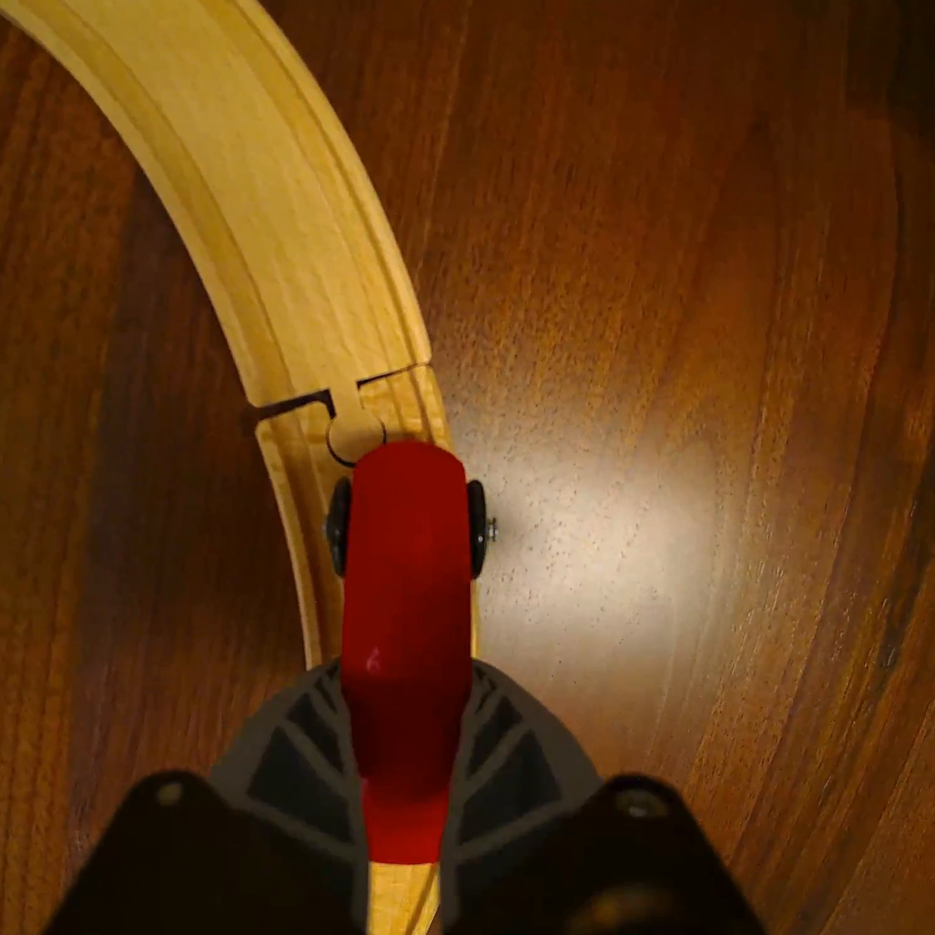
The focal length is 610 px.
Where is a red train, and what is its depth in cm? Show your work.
Pixel: (406, 587)
Endpoints: (407, 441), (407, 863)
Size in pixels = 863 - 441 = 422 px
Physical size ≈ 8.1 cm
Distance from the camera = focal length * physical size / size in pixels = 610 * 8.1 / 422 = 11.7 cm
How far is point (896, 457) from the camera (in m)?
0.151
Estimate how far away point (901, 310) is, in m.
0.144
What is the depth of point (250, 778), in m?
0.080
